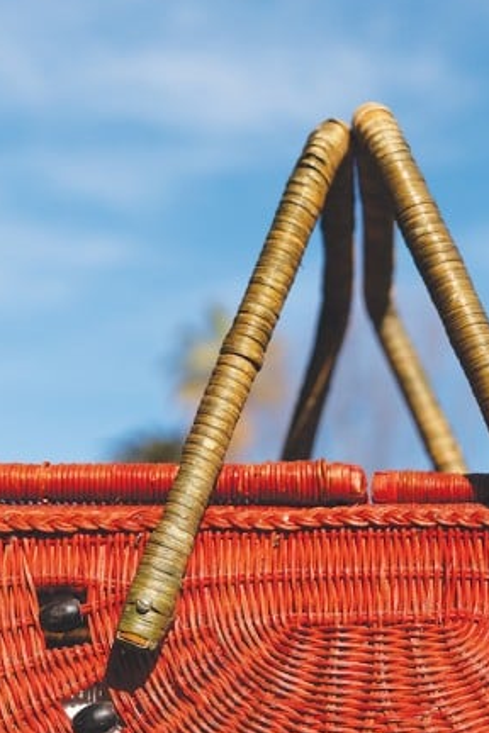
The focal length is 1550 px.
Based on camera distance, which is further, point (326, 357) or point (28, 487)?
point (326, 357)

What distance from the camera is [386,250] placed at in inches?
137

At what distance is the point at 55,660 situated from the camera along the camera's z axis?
7.86 ft

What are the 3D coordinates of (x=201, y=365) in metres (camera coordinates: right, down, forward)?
(-1.05, -0.03, 38.20)

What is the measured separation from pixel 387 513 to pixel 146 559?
370 millimetres

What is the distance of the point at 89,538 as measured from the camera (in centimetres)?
241

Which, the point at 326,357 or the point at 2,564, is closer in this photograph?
the point at 2,564

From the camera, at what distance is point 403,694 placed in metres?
2.32

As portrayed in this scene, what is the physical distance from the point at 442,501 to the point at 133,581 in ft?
1.61

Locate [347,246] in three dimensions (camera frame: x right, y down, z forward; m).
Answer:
(0.22, -0.26, 3.33)

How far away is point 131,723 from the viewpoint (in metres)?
2.36

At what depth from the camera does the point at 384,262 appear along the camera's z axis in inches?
138

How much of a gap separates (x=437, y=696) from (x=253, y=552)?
0.35 m

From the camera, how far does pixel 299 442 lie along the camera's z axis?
3.60 meters

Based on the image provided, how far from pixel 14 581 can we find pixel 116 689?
0.23 metres

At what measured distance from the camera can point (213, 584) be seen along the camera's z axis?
2.37 metres

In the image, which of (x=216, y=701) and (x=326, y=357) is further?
(x=326, y=357)

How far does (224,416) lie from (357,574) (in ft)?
1.04

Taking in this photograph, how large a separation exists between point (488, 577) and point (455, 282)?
0.48 m

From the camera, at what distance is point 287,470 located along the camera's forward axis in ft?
7.87

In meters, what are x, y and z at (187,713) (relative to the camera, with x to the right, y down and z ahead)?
(-0.08, 0.52, 2.35)
